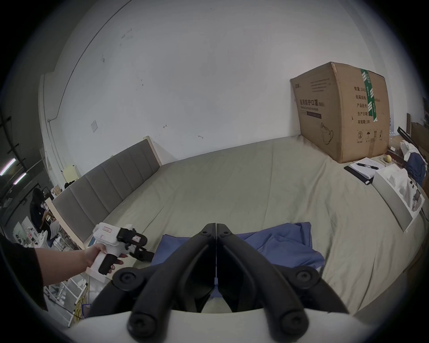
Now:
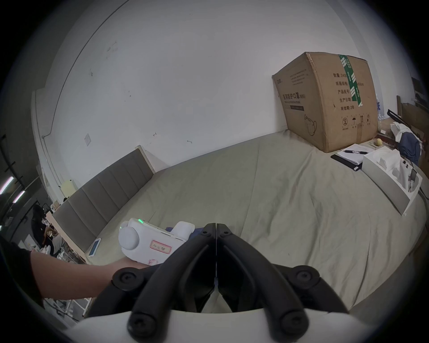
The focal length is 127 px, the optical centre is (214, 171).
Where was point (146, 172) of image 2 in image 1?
[153, 164]
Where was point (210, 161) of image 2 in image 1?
[222, 159]
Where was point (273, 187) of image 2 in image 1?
[290, 193]
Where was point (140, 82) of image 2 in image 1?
[154, 72]
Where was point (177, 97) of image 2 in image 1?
[192, 91]
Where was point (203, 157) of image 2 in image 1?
[213, 154]
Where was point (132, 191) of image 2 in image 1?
[137, 182]
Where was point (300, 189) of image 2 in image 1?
[316, 197]
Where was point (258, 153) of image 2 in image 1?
[272, 156]
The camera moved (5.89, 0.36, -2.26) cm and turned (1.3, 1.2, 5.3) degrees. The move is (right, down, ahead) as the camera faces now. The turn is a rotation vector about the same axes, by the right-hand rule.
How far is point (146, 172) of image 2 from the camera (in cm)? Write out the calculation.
Match in image 1: (153, 164)
Lens distortion: too large to triangulate
Depth ≈ 129.9 cm
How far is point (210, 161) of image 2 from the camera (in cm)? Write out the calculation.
Match in image 1: (222, 159)
Lens distortion: small
Without the rotation = (222, 159) rotated by (-1.3, -1.2, -5.3) degrees = (218, 161)
Shift in x = 218 - 210 = 8 px, too small to triangulate
Depth ≈ 97.2 cm
